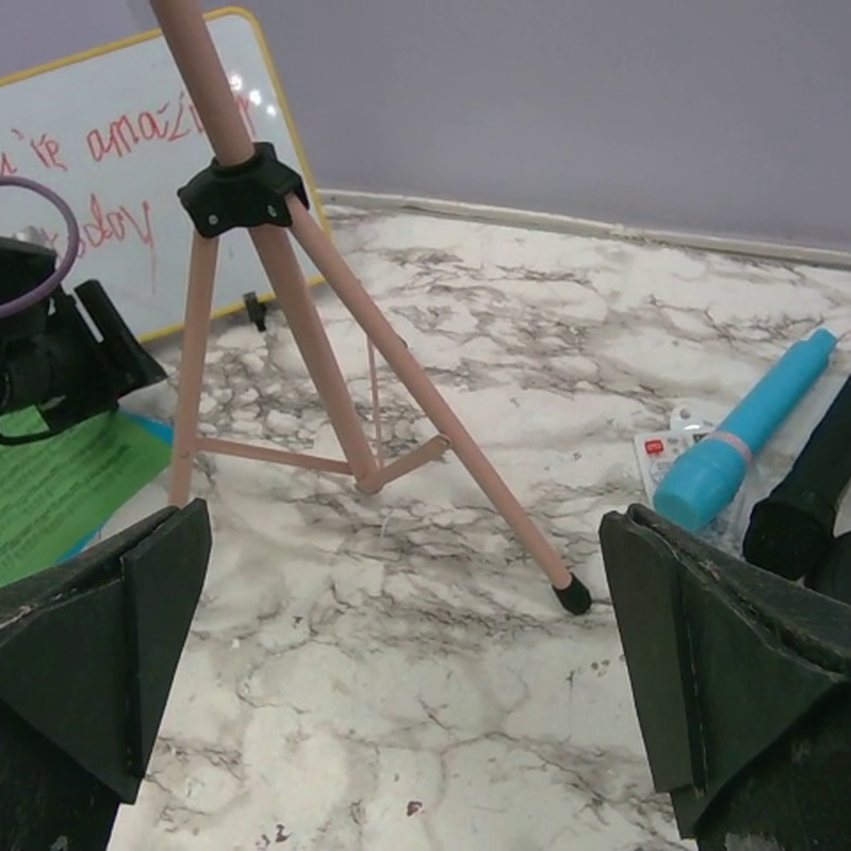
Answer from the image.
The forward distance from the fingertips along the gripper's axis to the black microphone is 14.0 cm.
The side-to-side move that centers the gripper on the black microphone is 22.3 cm to the right.
